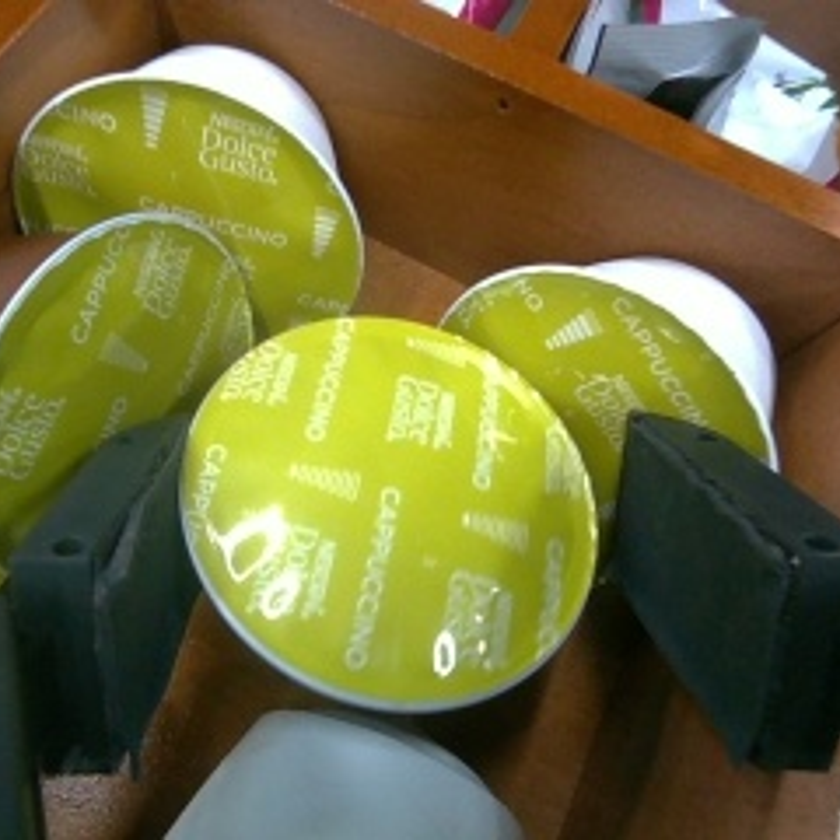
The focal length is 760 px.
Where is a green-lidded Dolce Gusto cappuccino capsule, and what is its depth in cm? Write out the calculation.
Location: (390, 498)
Opposite edges: (388, 320), (388, 708)
Apparent size = 708 − 320 = 388 px
Physical size ≈ 4.2 cm
Distance = focal length × physical size / apparent size = 760 × 4.2 / 388 = 8.2 cm
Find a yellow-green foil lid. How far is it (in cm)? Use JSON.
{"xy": [120, 330], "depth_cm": 9.6}
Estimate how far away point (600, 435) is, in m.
0.09
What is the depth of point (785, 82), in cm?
13.4
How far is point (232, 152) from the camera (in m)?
0.10
